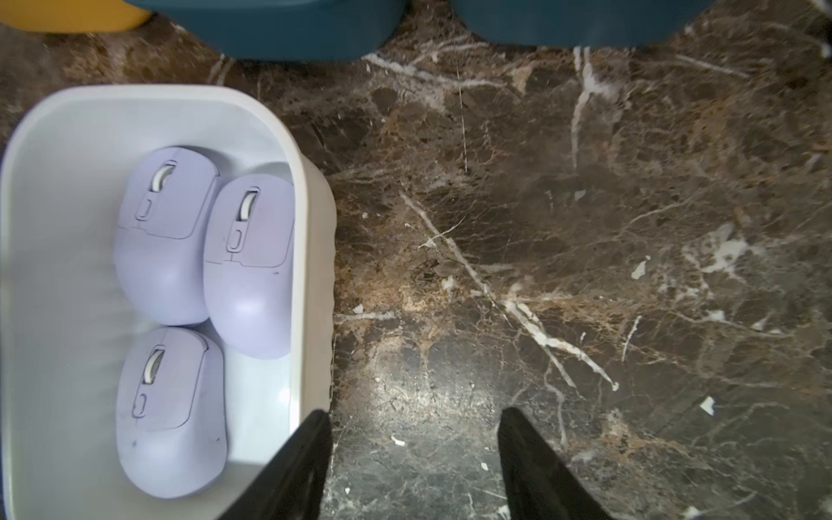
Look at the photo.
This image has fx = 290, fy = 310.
How far do the fingertips need to slide left or right to match up with the lavender wireless mouse at 174,181?
0.147 metres to the left.
How far must I translate sideways so my jaws align with the white storage box at 70,323?
0.220 metres to the left.
How far forward along the tool axis does the white storage box at 70,323 sit relative to the gripper's fingertips?
0.084 metres.
How far into the scene is the lavender wireless mouse at 174,181, counting from the camera?
0.177 metres.
